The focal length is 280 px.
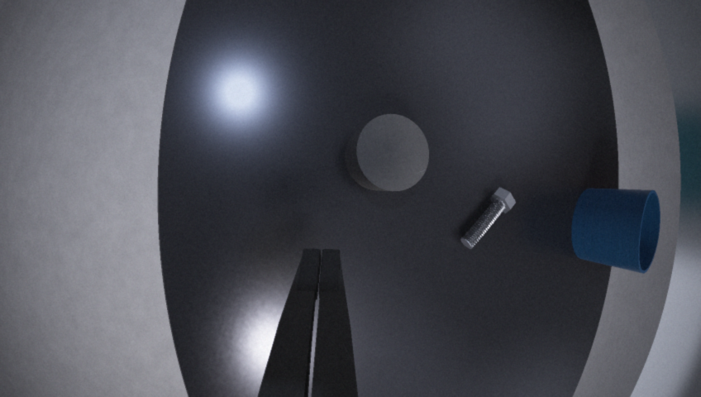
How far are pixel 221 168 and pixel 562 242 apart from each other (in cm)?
33.1

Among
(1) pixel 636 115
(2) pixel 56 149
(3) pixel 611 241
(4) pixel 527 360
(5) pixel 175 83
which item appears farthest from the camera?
(1) pixel 636 115

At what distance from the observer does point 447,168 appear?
0.209 metres

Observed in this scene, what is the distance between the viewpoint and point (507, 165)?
0.223 meters

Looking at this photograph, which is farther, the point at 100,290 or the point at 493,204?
the point at 100,290

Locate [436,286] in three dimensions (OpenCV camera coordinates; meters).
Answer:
(0.068, 0.070, 0.211)

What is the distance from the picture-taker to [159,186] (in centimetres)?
16.3

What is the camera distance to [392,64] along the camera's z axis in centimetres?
19.6

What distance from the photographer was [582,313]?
27.1 cm

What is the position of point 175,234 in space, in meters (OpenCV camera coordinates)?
(-0.118, 0.024, 0.167)

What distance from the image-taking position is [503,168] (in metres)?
0.222

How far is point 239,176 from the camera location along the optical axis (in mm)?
175

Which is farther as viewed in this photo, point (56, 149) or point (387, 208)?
point (56, 149)

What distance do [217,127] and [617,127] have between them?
224.0 centimetres

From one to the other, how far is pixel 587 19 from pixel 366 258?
1.559ft

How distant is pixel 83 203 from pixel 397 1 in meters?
1.086

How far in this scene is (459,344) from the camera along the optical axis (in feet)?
0.725

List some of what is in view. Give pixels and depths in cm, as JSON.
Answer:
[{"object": "bolt", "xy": [490, 214], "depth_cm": 20.5}, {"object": "mug", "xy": [617, 227], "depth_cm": 19.1}, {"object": "cylinder", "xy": [388, 154], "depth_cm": 16.4}]
